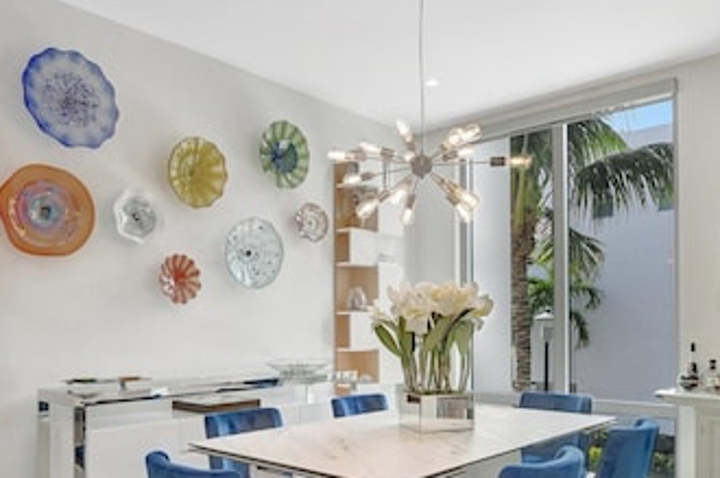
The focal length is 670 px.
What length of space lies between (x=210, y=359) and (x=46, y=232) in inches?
51.3

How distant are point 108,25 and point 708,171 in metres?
3.81

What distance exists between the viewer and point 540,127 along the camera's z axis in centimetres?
546

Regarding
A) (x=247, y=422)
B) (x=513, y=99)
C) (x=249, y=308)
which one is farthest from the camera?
(x=513, y=99)

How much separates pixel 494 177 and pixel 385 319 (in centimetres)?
331

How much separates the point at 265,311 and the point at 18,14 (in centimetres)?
226

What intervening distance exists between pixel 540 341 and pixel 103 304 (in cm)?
336

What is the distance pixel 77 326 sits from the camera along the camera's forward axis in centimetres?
354

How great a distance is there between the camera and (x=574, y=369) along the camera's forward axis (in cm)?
518

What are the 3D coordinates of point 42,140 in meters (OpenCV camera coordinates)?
(-1.68, -0.51, 3.54)

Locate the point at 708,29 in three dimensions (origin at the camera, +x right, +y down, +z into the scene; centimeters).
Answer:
(202, -119, 420)

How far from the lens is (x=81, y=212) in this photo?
11.8ft

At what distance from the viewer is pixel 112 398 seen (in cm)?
320

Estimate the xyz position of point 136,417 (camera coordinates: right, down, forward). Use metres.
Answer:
(-1.19, 0.95, 3.39)

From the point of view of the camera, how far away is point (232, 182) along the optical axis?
4520 millimetres

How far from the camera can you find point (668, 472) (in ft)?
15.4

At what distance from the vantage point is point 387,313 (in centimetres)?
291

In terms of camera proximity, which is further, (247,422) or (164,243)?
(164,243)

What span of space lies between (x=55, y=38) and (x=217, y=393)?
6.92 ft

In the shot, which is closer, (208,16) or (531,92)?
(208,16)

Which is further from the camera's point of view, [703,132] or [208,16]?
[703,132]

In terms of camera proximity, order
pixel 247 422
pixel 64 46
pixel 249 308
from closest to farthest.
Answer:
pixel 247 422 < pixel 64 46 < pixel 249 308

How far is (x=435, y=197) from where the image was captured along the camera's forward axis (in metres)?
6.12
